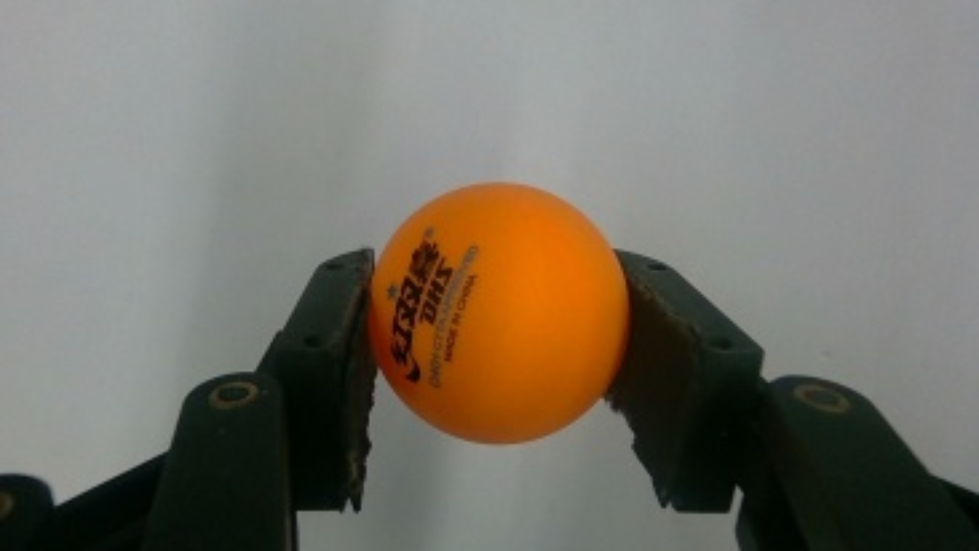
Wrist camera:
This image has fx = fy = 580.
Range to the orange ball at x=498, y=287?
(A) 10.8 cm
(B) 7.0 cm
B
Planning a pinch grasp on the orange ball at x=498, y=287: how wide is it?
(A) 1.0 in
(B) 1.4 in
B
